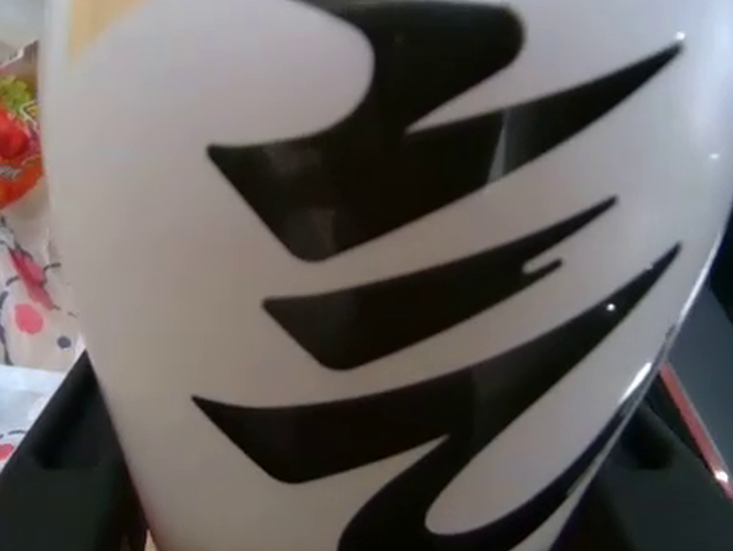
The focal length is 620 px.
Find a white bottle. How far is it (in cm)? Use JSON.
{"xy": [395, 168], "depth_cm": 4.8}
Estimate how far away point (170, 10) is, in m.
0.046
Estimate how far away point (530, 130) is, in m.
0.048
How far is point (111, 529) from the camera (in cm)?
7.4
